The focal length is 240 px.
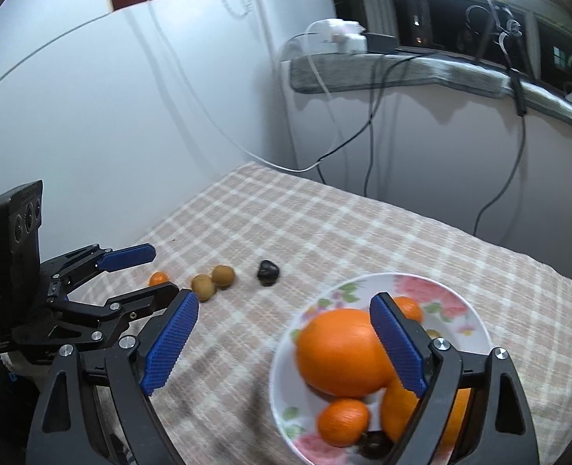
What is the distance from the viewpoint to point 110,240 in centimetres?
33.3

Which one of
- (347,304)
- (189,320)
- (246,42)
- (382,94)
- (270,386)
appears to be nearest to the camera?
(189,320)

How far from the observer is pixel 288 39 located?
0.426 m

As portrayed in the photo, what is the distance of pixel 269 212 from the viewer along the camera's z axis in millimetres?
347

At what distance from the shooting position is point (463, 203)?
1.174 feet

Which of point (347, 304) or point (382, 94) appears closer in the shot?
point (347, 304)

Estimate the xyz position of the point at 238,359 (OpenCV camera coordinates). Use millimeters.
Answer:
(-43, 117, 195)

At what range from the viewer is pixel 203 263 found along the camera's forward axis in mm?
296

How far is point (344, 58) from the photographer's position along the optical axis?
0.339 metres

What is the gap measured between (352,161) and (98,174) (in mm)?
493

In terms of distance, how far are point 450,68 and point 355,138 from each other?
25.2 centimetres

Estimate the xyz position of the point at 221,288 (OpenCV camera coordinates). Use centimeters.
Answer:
(-7.4, 6.5, 26.4)

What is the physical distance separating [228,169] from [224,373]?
39.7cm

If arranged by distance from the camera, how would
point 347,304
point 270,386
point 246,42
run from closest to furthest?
point 270,386 < point 347,304 < point 246,42

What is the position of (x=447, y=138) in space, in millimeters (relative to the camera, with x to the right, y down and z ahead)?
(273, -157, 313)

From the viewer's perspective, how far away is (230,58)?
369 mm

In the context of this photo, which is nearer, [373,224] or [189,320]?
[189,320]

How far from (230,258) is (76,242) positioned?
27.8 cm

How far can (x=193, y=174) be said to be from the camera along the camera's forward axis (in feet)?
1.381

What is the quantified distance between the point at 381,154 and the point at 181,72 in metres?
0.406

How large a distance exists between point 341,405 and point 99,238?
0.414 meters

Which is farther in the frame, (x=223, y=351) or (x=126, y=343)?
(x=223, y=351)

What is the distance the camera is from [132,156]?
0.318 meters
